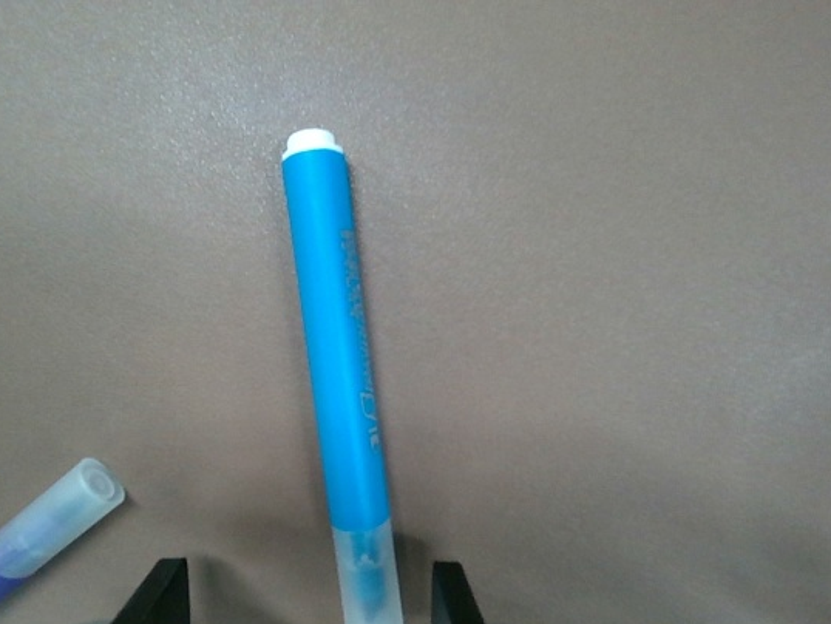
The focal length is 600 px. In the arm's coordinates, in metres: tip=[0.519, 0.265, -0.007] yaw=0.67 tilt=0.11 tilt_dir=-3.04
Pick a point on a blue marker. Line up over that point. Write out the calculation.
Blue marker: at (314, 166)
Going straight down, the gripper lands at: (315, 590)
Error right in the image ≈ 0.004 m
Error up in the image ≈ 0.109 m
Image right, in the arm's axes = (cos(yaw), sin(yaw)) = (cos(0.67), sin(0.67)) = (0.784, 0.621)
Image up, in the arm's axes = (-sin(yaw), cos(yaw)) = (-0.621, 0.784)
Move = error right × image right + error up × image up = 0.004 × (0.784, 0.621) + 0.109 × (-0.621, 0.784) = (-0.065, 0.088) m
Target = tip + move = (0.519, 0.265) + (-0.065, 0.088) = (0.454, 0.353) m
Distance to move = √((-0.065)² + 0.088²) = 0.109 m
Lined up before the move (within 0.02 m)? 0.109 ≥ 0.02, so no
